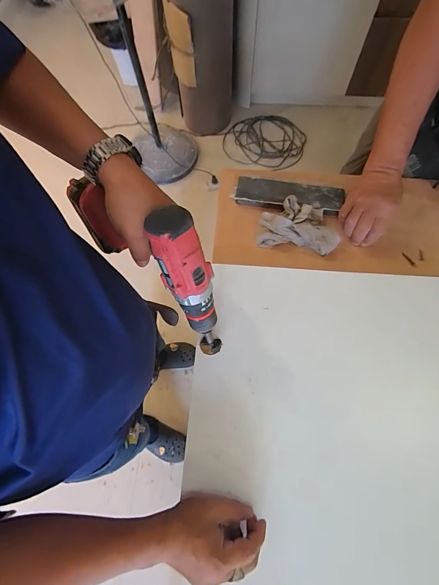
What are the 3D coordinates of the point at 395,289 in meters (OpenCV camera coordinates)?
(0.315, -0.005, 0.539)

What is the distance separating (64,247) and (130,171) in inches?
5.11

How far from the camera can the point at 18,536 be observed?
12.27 inches

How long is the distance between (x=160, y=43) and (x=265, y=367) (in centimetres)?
172.2

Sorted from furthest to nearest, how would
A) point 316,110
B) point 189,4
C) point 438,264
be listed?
point 316,110 > point 189,4 > point 438,264

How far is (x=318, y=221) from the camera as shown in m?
0.590

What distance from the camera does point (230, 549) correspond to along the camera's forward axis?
1.111 ft

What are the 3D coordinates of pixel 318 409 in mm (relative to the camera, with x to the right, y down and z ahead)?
(169, 201, 515)

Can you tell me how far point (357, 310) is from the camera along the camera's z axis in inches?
21.54

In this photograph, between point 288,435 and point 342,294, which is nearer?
point 288,435

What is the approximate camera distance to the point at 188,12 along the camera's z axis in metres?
1.259

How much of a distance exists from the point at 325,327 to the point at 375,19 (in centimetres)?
163.5

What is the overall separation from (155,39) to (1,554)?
1.953m

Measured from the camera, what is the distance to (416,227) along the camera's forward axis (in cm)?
59.6

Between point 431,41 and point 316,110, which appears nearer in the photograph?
point 431,41

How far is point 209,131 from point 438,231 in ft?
4.933

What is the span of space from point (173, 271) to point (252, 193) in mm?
348

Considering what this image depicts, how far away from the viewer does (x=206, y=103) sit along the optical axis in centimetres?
156.5

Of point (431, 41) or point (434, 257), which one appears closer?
point (431, 41)

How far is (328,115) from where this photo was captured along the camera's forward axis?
1.838 m

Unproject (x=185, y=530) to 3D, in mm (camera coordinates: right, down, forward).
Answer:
(-39, 275, 347)

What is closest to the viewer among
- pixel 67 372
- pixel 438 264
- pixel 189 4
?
pixel 67 372

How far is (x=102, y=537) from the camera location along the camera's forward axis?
1.103ft
